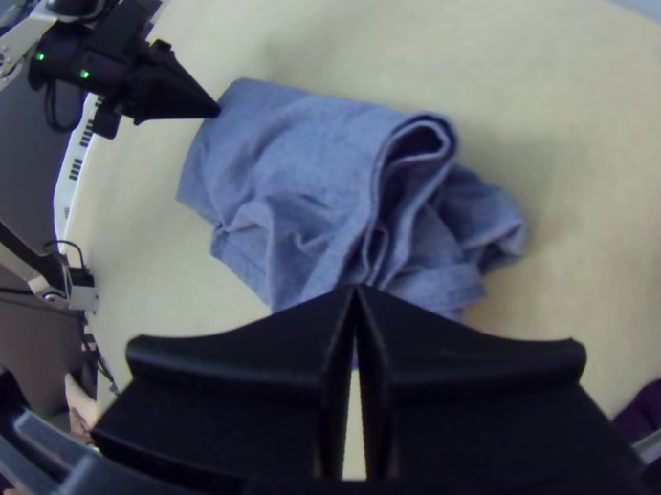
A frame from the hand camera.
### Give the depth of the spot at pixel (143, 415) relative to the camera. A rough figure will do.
The z-distance from the camera to the spot at pixel (143, 415) is 4 cm.

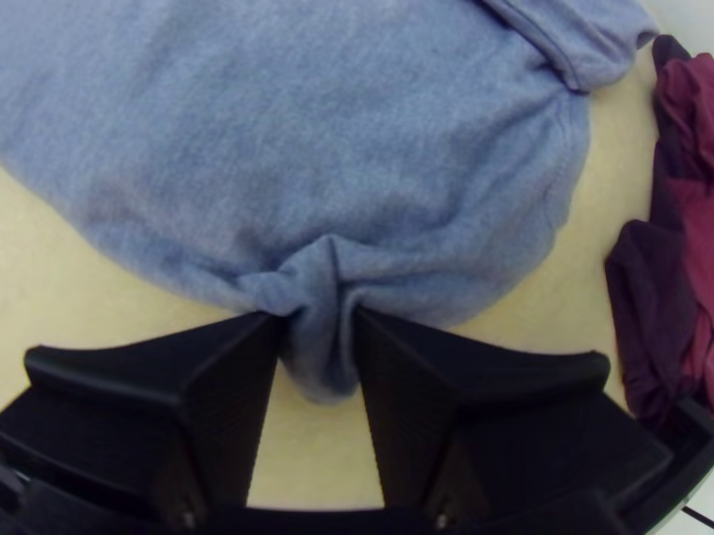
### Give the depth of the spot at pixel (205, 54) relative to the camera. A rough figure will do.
The z-distance from the camera to the spot at pixel (205, 54) is 10 cm.

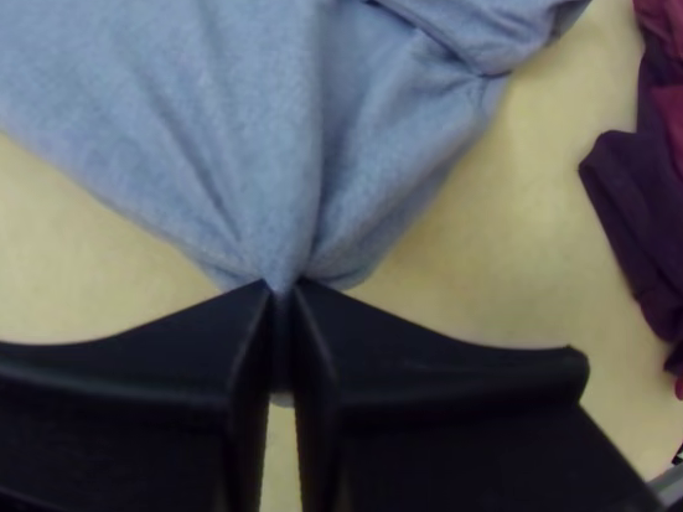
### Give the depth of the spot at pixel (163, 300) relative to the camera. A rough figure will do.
The z-distance from the camera to the spot at pixel (163, 300) is 21 cm.

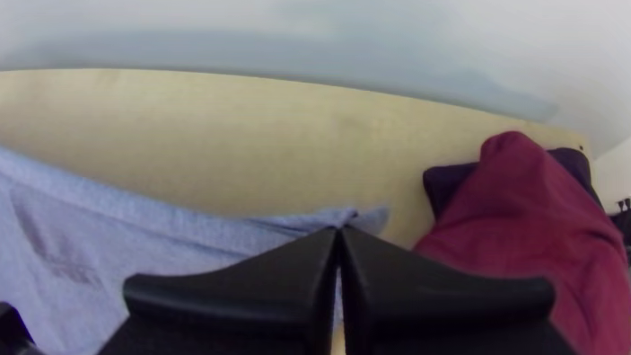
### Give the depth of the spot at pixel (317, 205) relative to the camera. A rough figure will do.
The z-distance from the camera to the spot at pixel (317, 205) is 26 cm.

